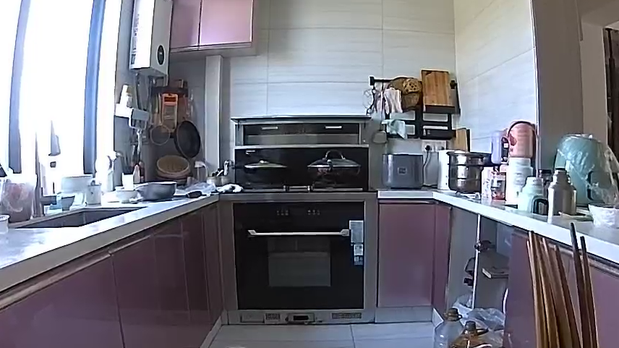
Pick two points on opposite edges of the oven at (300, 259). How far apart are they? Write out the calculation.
Real span: about 75.2 cm
Endpoints: (299, 193), (301, 323)
Span in the image = sqrt((301 - 299)^2 + (323 - 193)^2) = 130 px
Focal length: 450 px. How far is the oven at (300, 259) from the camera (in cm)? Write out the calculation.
Depth = focal length * real span / span in the image = 450 * 75.2 / 130 = 260.3 cm
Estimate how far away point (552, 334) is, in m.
0.29
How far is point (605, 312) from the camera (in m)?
0.90
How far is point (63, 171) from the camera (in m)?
1.94
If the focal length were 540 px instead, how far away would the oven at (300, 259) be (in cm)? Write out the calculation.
Depth = focal length * real span / span in the image = 540 * 75.2 / 130 = 312.4 cm
